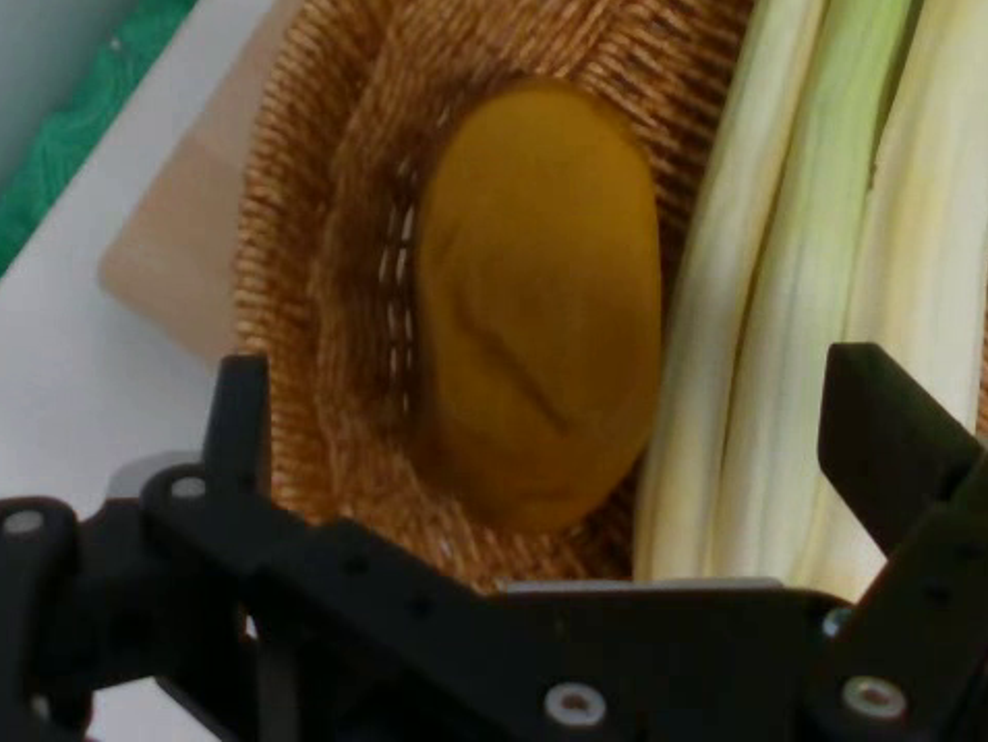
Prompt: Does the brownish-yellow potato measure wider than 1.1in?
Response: Yep.

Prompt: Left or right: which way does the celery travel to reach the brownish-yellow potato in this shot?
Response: left

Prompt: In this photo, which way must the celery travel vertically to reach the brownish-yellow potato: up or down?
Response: down

